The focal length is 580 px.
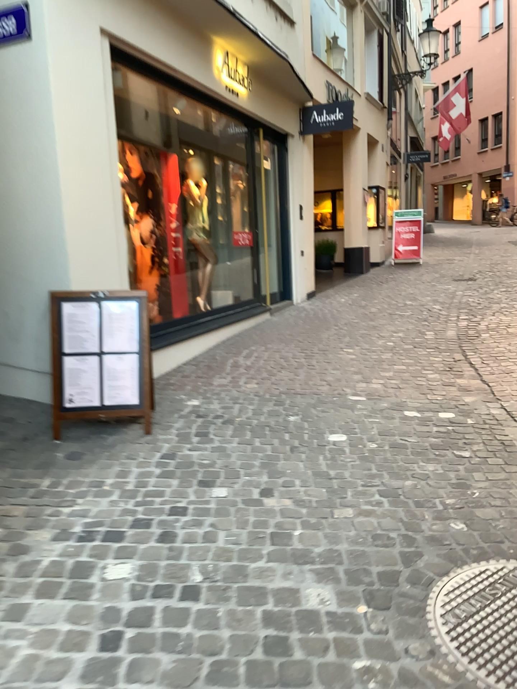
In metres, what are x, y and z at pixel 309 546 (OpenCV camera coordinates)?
(0.20, 0.81, 2.21)

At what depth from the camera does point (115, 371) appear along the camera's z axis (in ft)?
11.0

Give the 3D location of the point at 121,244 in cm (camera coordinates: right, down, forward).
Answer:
(-97, -65, 408)

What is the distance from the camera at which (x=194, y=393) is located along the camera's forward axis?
4.14m

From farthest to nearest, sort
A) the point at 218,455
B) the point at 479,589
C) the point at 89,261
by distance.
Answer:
the point at 89,261 → the point at 218,455 → the point at 479,589

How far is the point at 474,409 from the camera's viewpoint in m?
3.70

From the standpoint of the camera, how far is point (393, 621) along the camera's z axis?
5.94 feet

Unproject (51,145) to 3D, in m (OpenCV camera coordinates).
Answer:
(-1.26, -1.17, 3.52)

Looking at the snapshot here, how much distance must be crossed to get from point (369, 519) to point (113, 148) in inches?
118

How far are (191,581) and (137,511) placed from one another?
0.54 m

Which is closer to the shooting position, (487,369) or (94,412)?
(94,412)

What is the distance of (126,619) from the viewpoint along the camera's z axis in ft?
5.97

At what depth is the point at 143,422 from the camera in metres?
3.40

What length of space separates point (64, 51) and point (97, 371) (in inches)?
79.2

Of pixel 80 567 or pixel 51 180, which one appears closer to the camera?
pixel 80 567

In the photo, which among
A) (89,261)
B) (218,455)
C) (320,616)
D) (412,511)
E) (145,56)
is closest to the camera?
(320,616)

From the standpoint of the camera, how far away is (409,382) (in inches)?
168

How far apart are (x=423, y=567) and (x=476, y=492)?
67cm

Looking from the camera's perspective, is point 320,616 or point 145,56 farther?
point 145,56

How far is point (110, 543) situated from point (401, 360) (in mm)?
3233

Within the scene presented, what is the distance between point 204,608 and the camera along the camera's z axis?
6.15 feet

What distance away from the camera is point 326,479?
2.77 meters

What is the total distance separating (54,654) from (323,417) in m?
2.21
